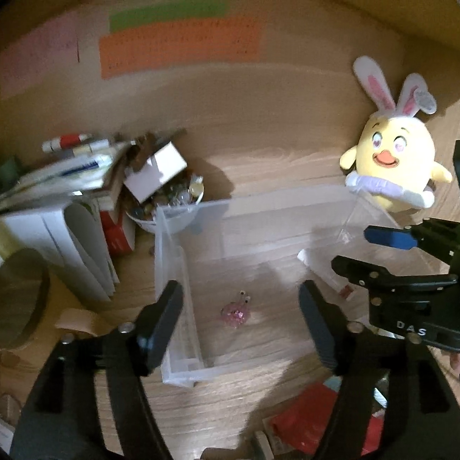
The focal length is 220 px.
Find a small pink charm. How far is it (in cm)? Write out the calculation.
Pixel: (234, 313)
Edges: (231, 302), (247, 320)
Apparent size = sqrt((247 - 231)**2 + (320 - 302)**2) = 24 px
Real size ~ 2.5 cm
Depth = focal length * real size / apparent size = 220 * 2.5 / 24 = 22.9 cm
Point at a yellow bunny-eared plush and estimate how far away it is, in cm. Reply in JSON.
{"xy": [394, 149], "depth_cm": 26.5}
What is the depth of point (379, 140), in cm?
28.5
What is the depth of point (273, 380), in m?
0.164
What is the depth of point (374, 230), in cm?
18.6
